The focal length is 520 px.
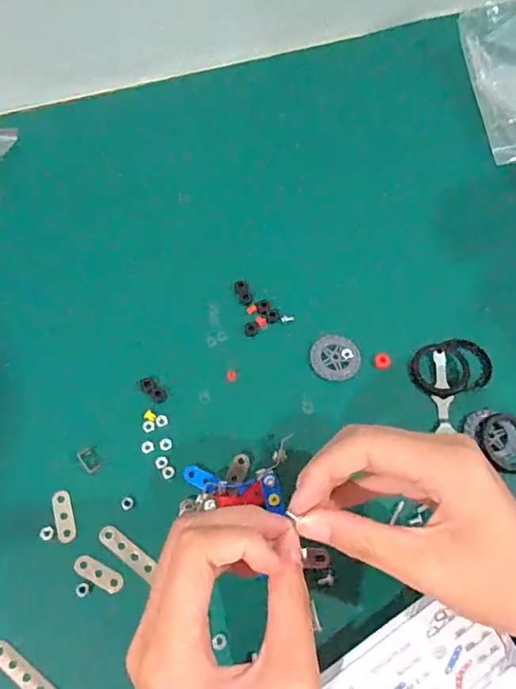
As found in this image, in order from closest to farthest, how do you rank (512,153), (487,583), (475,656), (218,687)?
(218,687) < (487,583) < (475,656) < (512,153)

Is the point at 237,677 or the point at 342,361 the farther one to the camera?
the point at 342,361

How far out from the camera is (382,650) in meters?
0.264

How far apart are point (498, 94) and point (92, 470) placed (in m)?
0.465

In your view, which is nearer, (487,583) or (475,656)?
(487,583)

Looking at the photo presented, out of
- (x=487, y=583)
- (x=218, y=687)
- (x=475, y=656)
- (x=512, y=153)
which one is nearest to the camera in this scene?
(x=218, y=687)

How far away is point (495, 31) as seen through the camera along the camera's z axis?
470 millimetres

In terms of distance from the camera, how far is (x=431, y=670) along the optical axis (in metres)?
0.262

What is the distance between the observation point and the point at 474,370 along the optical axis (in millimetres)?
350

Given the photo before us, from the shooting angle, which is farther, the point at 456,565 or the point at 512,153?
the point at 512,153

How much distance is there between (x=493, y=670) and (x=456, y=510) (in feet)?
0.406

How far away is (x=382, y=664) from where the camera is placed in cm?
26.2

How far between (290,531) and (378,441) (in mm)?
53

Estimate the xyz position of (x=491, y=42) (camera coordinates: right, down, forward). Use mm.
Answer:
(214, -276, 472)

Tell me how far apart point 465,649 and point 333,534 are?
0.384 feet

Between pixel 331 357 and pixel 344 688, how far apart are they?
188 mm

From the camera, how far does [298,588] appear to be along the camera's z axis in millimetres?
208

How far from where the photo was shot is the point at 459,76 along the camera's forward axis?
1.551 feet

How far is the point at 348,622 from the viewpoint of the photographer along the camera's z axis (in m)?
0.283

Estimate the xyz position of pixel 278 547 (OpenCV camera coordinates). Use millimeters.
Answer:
(8, 84, 213)

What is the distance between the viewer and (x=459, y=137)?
45.7cm

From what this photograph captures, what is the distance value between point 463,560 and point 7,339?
313 mm

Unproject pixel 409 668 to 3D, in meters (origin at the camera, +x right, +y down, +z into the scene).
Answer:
(0.077, 0.165, 0.262)
